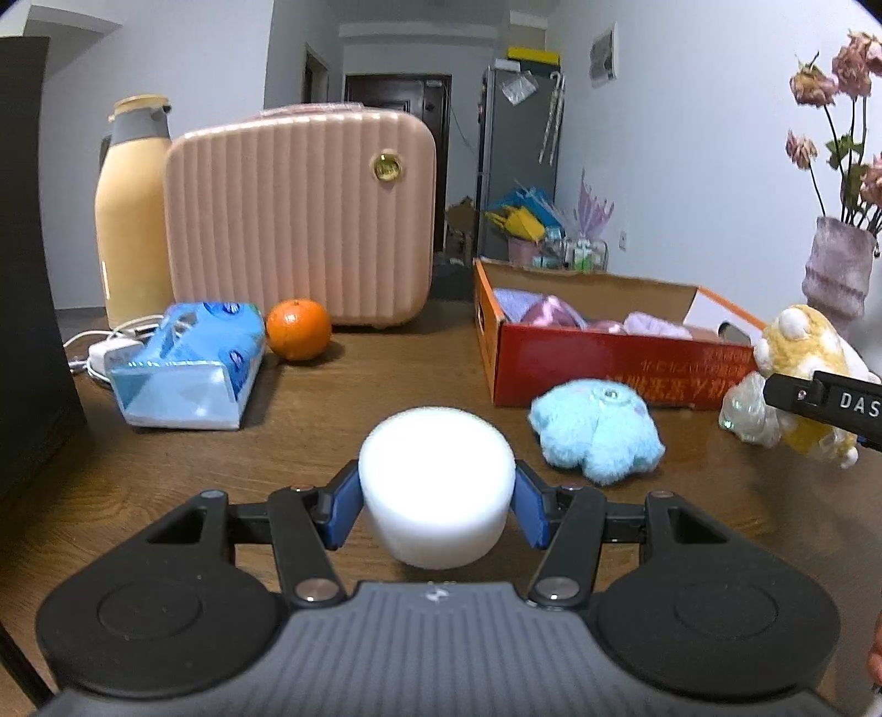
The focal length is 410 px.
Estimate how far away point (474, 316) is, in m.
0.489
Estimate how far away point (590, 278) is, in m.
0.492
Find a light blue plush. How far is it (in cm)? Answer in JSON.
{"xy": [597, 434], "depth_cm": 24.3}
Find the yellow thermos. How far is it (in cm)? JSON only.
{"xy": [133, 215], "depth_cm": 36.7}
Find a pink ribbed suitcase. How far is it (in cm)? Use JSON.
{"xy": [300, 215], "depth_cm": 37.5}
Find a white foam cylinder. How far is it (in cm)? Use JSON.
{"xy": [435, 469], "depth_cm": 13.1}
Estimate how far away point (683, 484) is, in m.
0.235
